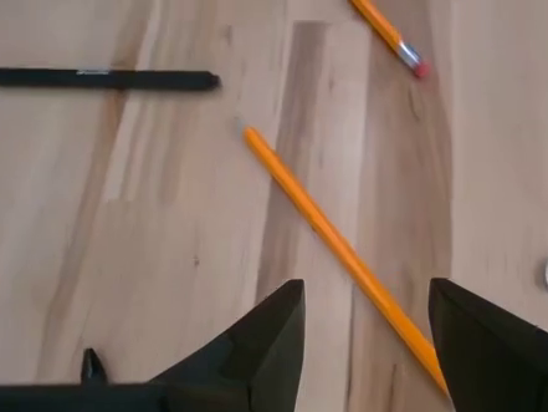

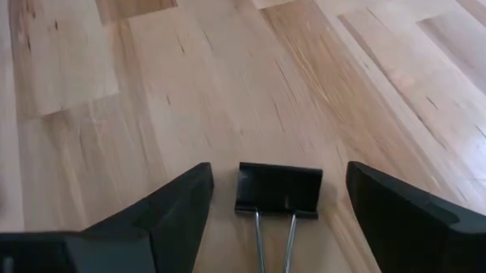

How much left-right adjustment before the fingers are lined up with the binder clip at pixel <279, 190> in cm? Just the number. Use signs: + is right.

-0.2

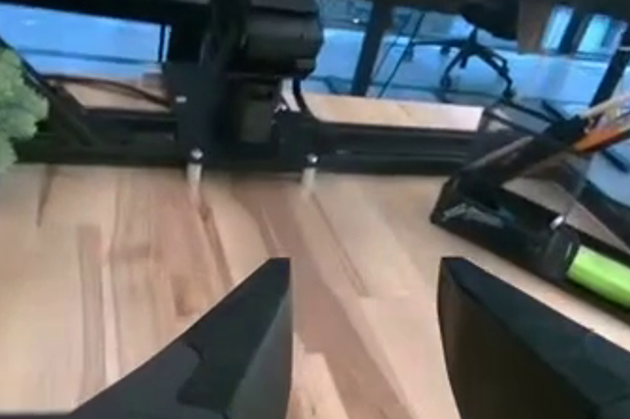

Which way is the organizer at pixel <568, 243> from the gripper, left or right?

right

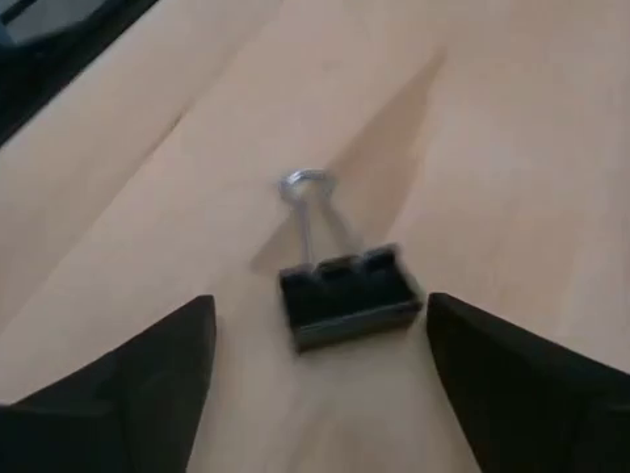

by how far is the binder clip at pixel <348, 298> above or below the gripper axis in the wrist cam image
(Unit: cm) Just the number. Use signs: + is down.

-0.6

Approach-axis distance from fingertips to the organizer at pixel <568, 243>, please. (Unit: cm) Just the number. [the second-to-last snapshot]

34.4

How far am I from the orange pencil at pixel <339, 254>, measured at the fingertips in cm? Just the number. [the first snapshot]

7.2

